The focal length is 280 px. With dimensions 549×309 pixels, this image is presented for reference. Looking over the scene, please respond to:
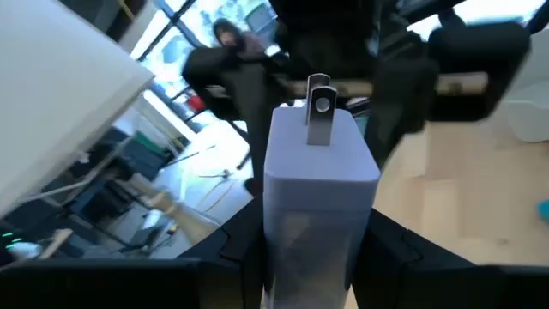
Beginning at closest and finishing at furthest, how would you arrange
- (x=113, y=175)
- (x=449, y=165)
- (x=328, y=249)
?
(x=328, y=249)
(x=113, y=175)
(x=449, y=165)

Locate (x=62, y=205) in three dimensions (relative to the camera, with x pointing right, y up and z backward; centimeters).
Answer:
(-220.2, -49.4, -281.5)

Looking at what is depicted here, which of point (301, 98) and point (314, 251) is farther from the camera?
point (301, 98)

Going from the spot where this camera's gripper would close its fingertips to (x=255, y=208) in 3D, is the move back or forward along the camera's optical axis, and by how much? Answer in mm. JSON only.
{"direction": "back", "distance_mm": 20}

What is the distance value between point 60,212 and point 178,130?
2.546 meters

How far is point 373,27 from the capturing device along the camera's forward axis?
161 millimetres

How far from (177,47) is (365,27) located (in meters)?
4.482

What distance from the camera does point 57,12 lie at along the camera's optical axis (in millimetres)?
316

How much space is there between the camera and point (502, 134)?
407 mm

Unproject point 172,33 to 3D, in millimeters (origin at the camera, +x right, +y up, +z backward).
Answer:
(-1488, 1773, -3938)

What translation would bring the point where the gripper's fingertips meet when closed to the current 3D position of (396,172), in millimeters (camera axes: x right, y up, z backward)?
(199, -8, -375)

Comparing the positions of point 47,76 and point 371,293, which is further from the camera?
point 47,76

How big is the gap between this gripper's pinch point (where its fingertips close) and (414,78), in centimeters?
8.4

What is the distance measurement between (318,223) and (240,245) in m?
0.020

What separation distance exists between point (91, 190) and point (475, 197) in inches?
136.01

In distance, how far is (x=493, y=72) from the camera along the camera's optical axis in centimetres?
13.4

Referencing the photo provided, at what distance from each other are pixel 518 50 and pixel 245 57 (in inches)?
5.52

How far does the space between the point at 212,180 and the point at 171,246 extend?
34.93 inches

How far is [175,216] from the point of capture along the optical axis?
427 mm

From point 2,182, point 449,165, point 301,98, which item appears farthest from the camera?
point 449,165

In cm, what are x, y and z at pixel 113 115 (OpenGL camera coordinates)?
(-16.4, 4.2, -27.7)

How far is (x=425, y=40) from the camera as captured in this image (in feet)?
0.452

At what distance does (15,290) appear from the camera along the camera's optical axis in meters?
0.036

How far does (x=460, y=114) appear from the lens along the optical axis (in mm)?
165

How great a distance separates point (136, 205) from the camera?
368.0cm

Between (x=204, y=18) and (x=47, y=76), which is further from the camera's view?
(x=204, y=18)

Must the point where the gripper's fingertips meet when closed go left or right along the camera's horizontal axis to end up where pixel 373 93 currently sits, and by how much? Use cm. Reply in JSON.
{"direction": "right", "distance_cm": 4.0}
